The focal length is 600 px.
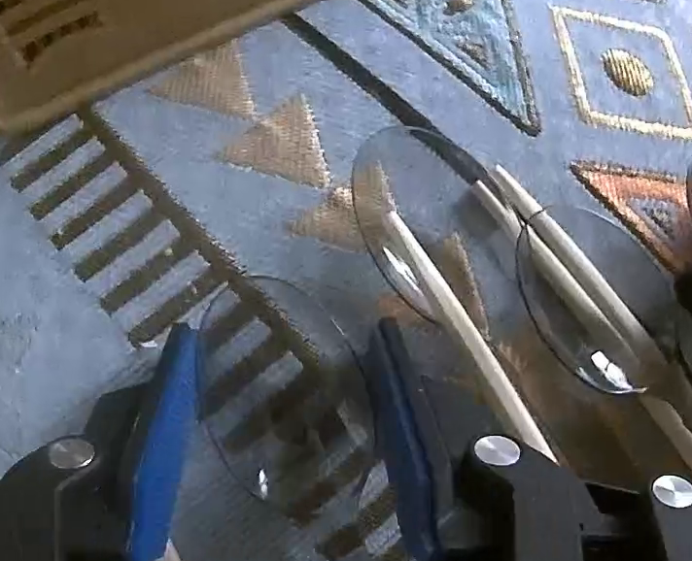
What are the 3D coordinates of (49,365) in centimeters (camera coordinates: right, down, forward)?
(-6.8, 2.2, 12.6)

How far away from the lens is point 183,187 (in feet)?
0.462

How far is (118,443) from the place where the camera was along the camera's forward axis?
8.5 centimetres

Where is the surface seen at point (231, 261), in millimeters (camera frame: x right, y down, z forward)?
(-26, -4, 137)

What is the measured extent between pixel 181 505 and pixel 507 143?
0.119m

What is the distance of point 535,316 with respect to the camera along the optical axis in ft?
0.454

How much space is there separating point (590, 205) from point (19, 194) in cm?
14.9

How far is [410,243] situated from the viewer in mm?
140

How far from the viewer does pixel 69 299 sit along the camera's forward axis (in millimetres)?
131

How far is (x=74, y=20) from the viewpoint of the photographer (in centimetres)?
12.2

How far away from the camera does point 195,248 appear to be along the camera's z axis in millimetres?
137

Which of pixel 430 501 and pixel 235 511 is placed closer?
pixel 430 501

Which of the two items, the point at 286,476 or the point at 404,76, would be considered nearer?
the point at 286,476

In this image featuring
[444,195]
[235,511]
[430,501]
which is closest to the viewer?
[430,501]

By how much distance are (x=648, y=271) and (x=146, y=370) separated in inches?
5.00

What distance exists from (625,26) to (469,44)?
2.34 inches

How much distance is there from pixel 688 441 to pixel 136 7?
0.573ft

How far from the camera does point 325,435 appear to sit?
0.128 m

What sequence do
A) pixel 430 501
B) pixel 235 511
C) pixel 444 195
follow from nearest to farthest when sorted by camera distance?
pixel 430 501, pixel 235 511, pixel 444 195

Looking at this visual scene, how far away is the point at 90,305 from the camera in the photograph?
0.131 metres

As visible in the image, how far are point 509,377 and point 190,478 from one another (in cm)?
7.5

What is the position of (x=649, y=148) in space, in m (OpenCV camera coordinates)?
(0.089, -0.035, 0.155)

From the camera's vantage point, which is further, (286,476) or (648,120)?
(648,120)
